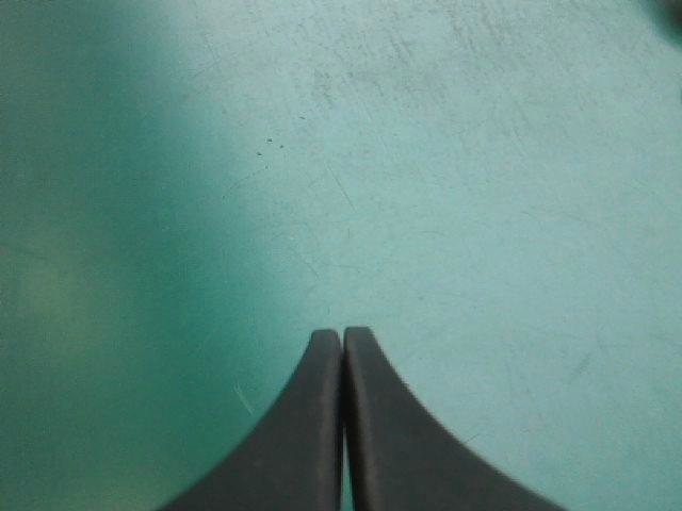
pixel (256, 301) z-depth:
30.9 centimeters
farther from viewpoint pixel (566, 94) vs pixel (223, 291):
pixel (566, 94)
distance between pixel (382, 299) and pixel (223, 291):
9.4 centimeters
